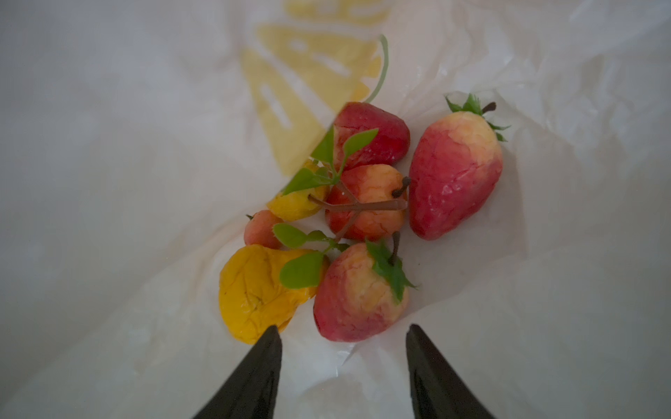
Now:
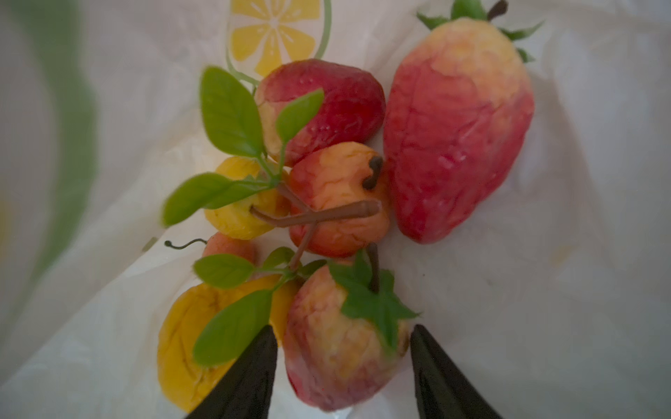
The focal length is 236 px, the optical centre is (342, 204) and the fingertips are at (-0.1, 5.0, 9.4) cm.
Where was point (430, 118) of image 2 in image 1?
[442, 162]
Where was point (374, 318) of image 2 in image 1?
[390, 280]
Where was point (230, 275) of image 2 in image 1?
[294, 239]
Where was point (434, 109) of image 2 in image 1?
[445, 158]
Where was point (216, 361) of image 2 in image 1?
[295, 286]
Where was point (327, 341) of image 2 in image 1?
[359, 286]
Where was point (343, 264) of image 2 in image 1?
[371, 243]
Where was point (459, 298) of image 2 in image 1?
[442, 281]
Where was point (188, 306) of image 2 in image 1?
[248, 257]
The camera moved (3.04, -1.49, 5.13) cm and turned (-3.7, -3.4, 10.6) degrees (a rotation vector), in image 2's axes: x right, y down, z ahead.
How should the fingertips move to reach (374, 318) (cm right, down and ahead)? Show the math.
Same point in image 1: (390, 280)
Lens distortion: small
Without the rotation = (390, 280) rotated by (3.7, 3.4, -10.6) degrees = (416, 253)
Shift in y = 253 - 318 = -65 px
Pixels from centre = 253 - 204 = 49 px
Depth = (focal length * move down - pixels from centre * move ahead) / shift = (236 * (-1.49) - 49 * 5.13) / (-65) = (-351.64 - 251.37) / (-65) = -603.01 / (-65) = 9.3 cm
Right of the camera ~ 1.2 cm
Down from the camera ~ 4.2 cm
Offset = (right, down, depth) - fingertips = (1.2, 4.2, 9.3) - (-0.1, 5.0, 9.4) = (1.3, -0.8, -0.1) cm
Would closing now pinch that exact spot? yes
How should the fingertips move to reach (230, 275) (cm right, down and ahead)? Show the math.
Same point in image 1: (294, 239)
Lens distortion: small
Without the rotation = (294, 239) rotated by (3.7, 3.4, -10.6) degrees = (314, 230)
Shift in x = 314 - 230 = 84 px
Pixels from centre = 314 - 342 = -28 px
Depth = (focal length * move right - pixels from centre * move ahead) / shift = (236 * 3.04 - (-28) * 5.13) / 84 = (717.44 - (-143.64)) / 84 = 861.08 / 84 = 10.3 cm
Right of the camera ~ -4.9 cm
Down from the camera ~ 2.9 cm
Offset = (right, down, depth) - fingertips = (-4.9, 2.9, 10.3) - (-0.1, 5.0, 9.4) = (-4.8, -2.1, 0.9) cm
Would closing now pinch that exact spot? no
